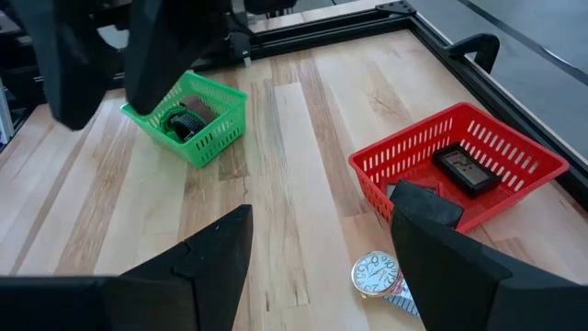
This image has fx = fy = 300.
the watch located at (x=376, y=272) depth (from camera) - 25 cm
the watch located at (x=376, y=272) L/R of the fingertips - right
hand-cam up/down offset from the gripper's centerline to the watch located at (x=376, y=272) - 11 cm down
